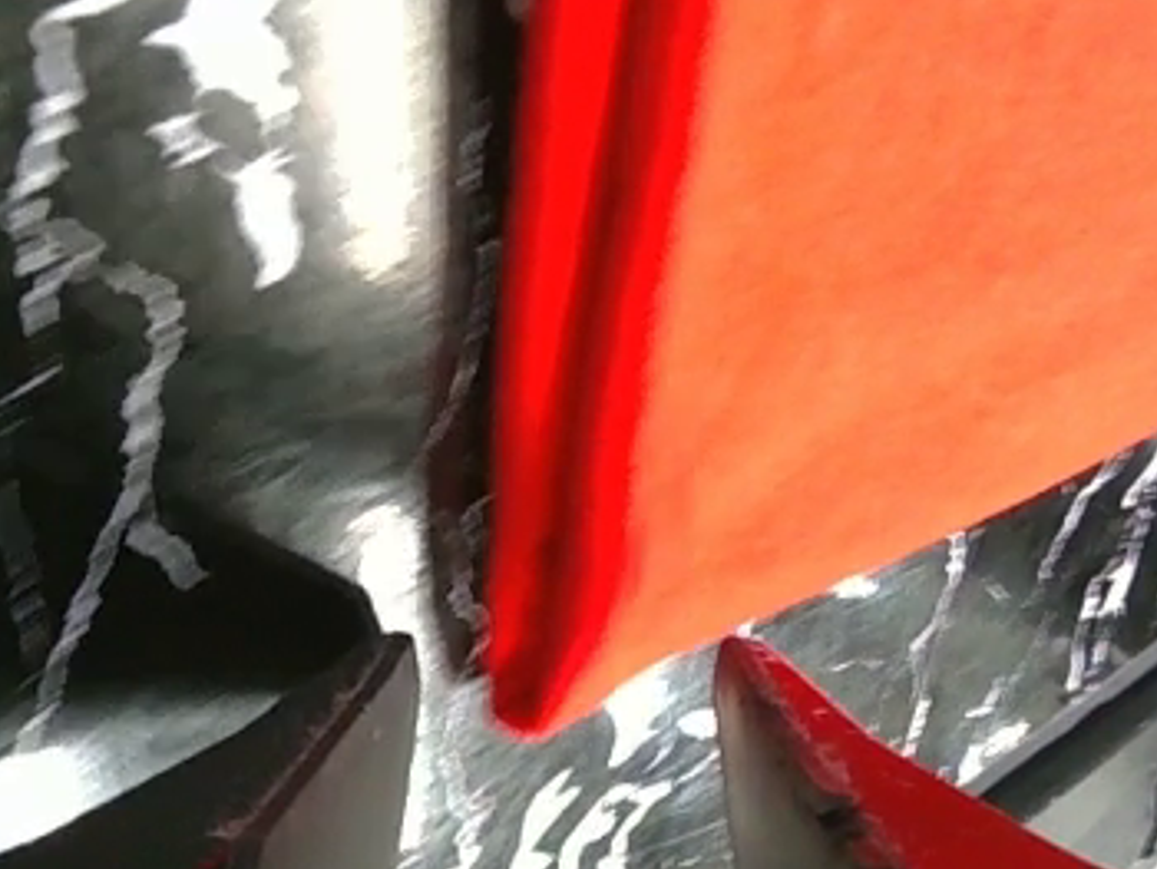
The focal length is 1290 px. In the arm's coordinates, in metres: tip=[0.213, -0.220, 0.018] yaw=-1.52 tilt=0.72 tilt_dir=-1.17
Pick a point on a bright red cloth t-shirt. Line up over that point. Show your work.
Bright red cloth t-shirt: at (996, 130)
Where the gripper would land: (501, 629)
Gap right in the picture ~ 0.077 m
Gap up in the picture ~ 0.046 m
Picture right, in the arm's axes = (cos(yaw), sin(yaw)) = (cos(-1.52), sin(-1.52)) = (0.051, -0.999)
Picture up, in the arm's axes = (-sin(yaw), cos(yaw)) = (0.999, 0.051)
Move = gap right * picture right + gap up * picture up = 0.077 * (0.051, -0.999) + 0.046 * (0.999, 0.051) = (0.050, -0.075) m
Target = tip + move = (0.213, -0.220) + (0.050, -0.075) = (0.263, -0.295) m
Length of the move = sqrt(0.050**2 + (-0.075)**2) = 0.090 m
Lined up already (within 0.02 m)? 0.090 >= 0.02, so no
